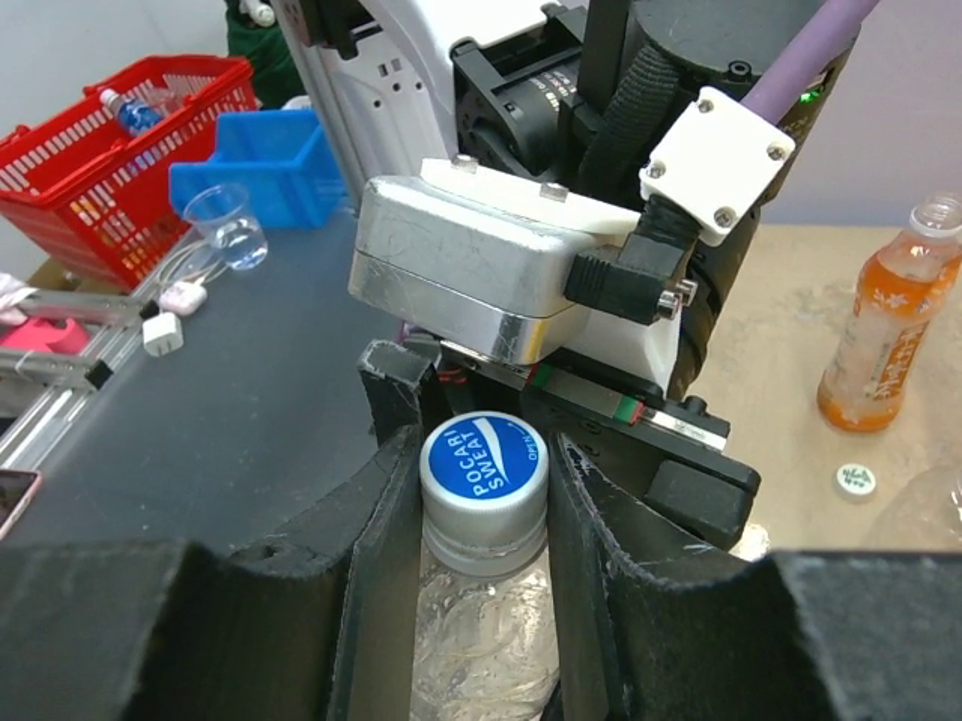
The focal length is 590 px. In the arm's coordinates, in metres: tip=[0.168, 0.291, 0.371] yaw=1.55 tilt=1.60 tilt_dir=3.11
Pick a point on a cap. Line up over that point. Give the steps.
Cap: at (483, 458)
Going straight down, the gripper lands at: (487, 440)
Gap right in the picture: about 0.002 m
Gap up in the picture: about -0.016 m
Picture right, in the arm's axes = (cos(yaw), sin(yaw)) = (cos(1.55), sin(1.55)) = (0.021, 1.000)
Picture up, in the arm's axes = (-sin(yaw), cos(yaw)) = (-1.000, 0.021)
Move = gap right * picture right + gap up * picture up = 0.002 * (0.021, 1.000) + (-0.016) * (-1.000, 0.021) = (0.016, 0.002) m
New position = tip + move = (0.168, 0.291) + (0.016, 0.002) = (0.184, 0.293) m
Length of the move = sqrt(0.016^2 + 0.002^2) = 0.016 m
Lined up to begin with (within 0.02 m)? 0.016 < 0.02, so yes
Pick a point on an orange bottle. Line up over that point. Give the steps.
Orange bottle: at (907, 281)
Going straight down, the gripper lands at: (487, 440)
Gap right in the picture: about 0.254 m
Gap up in the picture: about 0.221 m
Picture right, in the arm's axes = (cos(yaw), sin(yaw)) = (cos(1.55), sin(1.55)) = (0.021, 1.000)
Picture up, in the arm's axes = (-sin(yaw), cos(yaw)) = (-1.000, 0.021)
Move = gap right * picture right + gap up * picture up = 0.254 * (0.021, 1.000) + 0.221 * (-1.000, 0.021) = (-0.216, 0.259) m
New position = tip + move = (0.168, 0.291) + (-0.216, 0.259) = (-0.048, 0.550) m
Length of the move = sqrt((-0.216)^2 + 0.259^2) = 0.337 m
Lined up to begin with (within 0.02 m)? 0.337 >= 0.02, so no
